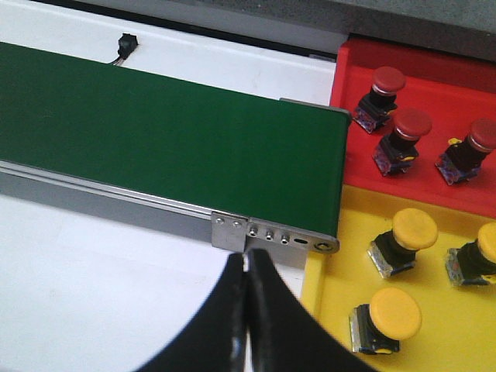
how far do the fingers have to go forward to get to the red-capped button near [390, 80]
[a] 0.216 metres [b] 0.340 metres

[b]

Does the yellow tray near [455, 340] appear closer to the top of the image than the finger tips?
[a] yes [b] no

[b]

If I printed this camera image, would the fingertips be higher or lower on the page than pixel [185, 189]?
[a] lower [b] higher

[a]

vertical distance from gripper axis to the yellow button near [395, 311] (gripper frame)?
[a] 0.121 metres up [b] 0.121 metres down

[b]

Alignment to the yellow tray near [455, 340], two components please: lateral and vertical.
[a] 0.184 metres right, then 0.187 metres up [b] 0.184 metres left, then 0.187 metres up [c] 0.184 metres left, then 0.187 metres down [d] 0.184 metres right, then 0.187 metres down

[d]

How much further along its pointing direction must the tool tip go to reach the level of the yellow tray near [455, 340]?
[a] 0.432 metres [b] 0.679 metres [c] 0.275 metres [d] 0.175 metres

[d]

